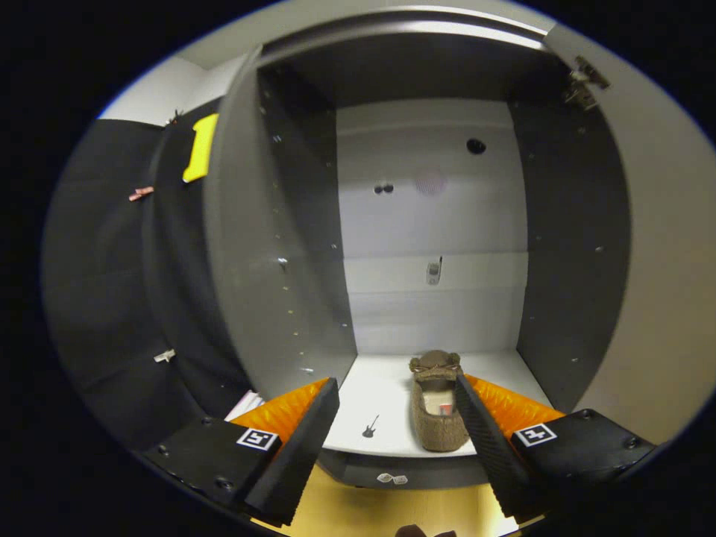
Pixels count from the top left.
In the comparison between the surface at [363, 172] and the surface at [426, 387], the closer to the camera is the surface at [426, 387].
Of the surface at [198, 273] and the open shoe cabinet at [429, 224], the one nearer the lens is the open shoe cabinet at [429, 224].
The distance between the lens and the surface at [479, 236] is 37.4 centimeters.
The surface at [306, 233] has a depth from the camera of 31.9 centimeters.
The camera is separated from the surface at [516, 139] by 32.3 centimeters.
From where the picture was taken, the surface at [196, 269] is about 63.9 centimeters away.
